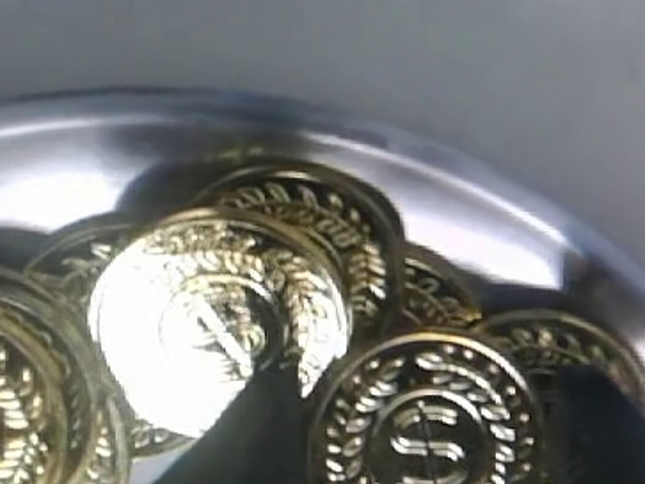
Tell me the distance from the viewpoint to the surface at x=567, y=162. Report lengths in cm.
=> 13.1 centimetres from the camera.
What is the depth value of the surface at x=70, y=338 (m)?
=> 0.122 metres or so.
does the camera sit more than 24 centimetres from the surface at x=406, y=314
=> no
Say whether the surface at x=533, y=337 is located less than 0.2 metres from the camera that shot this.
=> yes
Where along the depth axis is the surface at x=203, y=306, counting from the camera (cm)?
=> 12.3 centimetres from the camera.
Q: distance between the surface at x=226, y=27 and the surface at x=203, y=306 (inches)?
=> Roughly 1.6 inches in a straight line.
